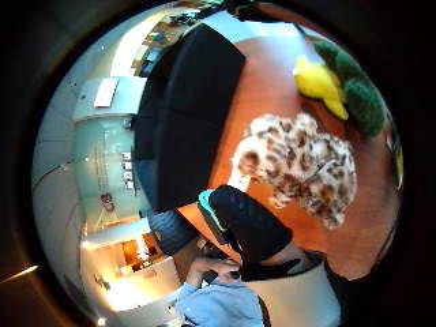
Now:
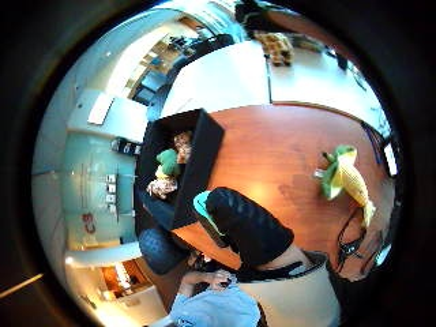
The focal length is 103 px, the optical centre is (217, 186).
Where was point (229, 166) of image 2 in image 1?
[265, 108]
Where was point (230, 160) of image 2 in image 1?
[266, 96]
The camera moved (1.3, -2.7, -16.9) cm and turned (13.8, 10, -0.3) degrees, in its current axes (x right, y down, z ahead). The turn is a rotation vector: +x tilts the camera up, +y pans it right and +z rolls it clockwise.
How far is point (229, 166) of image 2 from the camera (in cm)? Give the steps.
In image 1: (265, 108)
Lens distortion: too large to triangulate
Depth ≈ 34.4 cm
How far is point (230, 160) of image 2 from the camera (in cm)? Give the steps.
In image 1: (266, 96)
Lens distortion: too large to triangulate
Depth ≈ 34.2 cm
